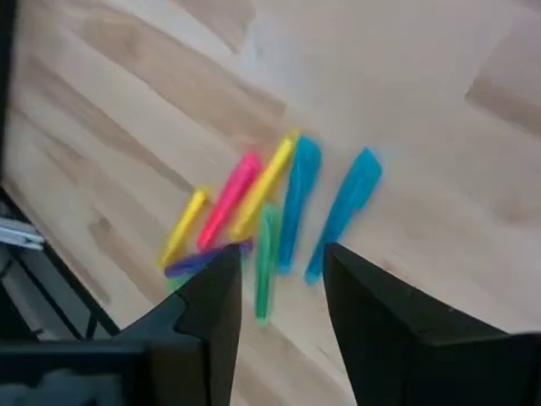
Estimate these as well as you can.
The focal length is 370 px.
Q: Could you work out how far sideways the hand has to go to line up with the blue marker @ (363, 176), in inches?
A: right 1.9 inches
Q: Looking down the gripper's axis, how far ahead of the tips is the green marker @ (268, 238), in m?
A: 0.115 metres
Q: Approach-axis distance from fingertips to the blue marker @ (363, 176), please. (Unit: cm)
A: 9.5 centimetres
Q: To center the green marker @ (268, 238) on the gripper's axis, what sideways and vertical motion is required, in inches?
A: left 0.1 inches, down 1.9 inches
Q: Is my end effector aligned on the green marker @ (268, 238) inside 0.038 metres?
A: no
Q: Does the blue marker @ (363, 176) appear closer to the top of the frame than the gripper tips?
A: yes
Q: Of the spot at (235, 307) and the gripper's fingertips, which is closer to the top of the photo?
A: the gripper's fingertips
